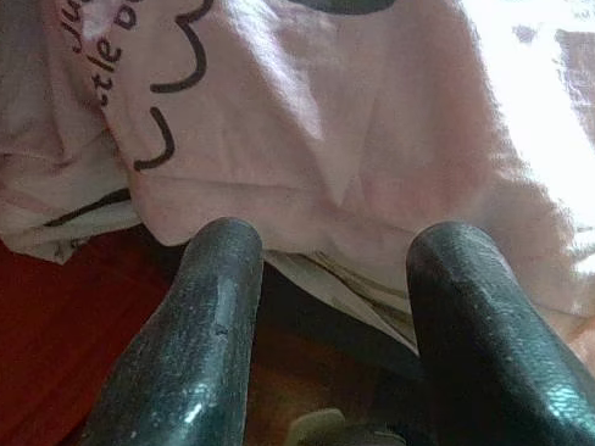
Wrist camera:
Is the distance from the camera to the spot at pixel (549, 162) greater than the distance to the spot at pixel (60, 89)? No.
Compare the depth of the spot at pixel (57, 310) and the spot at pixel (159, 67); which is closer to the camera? spot at pixel (159, 67)
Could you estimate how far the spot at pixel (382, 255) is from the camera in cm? 23.9
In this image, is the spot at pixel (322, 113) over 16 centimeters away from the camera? Yes.
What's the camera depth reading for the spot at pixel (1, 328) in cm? 37.8
